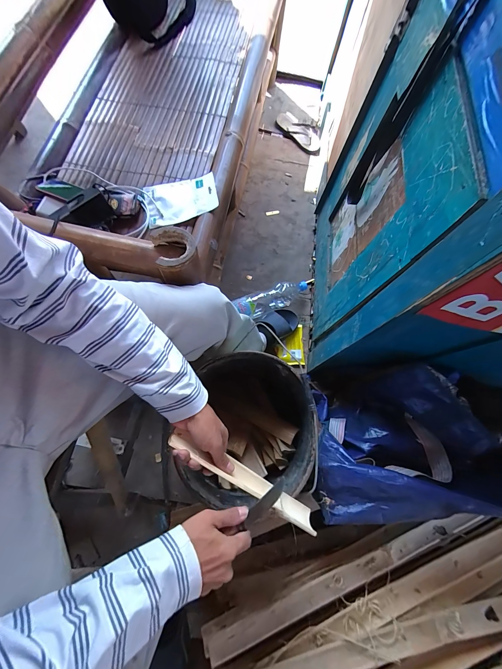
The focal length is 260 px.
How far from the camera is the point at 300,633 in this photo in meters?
0.519

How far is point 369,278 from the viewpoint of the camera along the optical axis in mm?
559

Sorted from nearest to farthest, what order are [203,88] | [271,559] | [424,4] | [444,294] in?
[444,294]
[424,4]
[271,559]
[203,88]

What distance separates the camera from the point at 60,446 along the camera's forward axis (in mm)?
369

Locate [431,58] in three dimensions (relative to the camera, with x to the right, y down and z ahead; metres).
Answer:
(0.308, -0.471, 0.447)

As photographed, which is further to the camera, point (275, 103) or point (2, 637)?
point (275, 103)

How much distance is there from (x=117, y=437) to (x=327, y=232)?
91.7cm

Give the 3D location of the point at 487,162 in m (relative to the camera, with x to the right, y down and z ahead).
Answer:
(0.286, -0.208, 0.316)

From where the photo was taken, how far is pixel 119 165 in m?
0.743

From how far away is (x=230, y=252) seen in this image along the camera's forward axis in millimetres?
1042

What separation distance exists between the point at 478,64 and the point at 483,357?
490 millimetres

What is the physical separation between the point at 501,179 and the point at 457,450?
524mm

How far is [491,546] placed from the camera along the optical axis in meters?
0.592

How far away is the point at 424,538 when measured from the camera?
1.927 feet

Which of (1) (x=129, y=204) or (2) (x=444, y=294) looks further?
(1) (x=129, y=204)

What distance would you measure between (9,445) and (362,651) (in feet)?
2.346

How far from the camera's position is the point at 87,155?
76.2cm

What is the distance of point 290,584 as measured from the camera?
0.545 m

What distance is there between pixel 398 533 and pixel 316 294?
0.705 metres

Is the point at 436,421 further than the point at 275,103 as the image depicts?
No

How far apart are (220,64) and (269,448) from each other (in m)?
1.217

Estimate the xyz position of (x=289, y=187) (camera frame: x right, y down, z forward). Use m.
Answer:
(0.172, -0.655, 1.170)

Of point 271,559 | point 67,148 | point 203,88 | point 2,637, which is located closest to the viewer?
point 2,637
